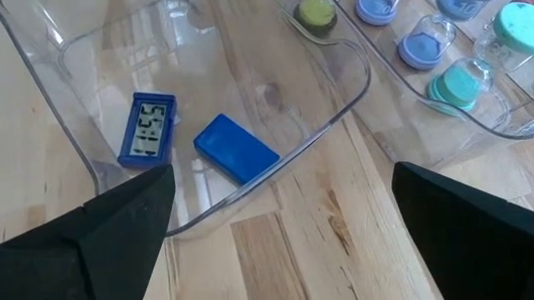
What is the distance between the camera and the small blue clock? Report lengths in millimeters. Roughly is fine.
~250 mm
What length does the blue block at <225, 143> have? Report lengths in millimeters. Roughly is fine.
~57 mm
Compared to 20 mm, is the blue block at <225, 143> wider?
yes
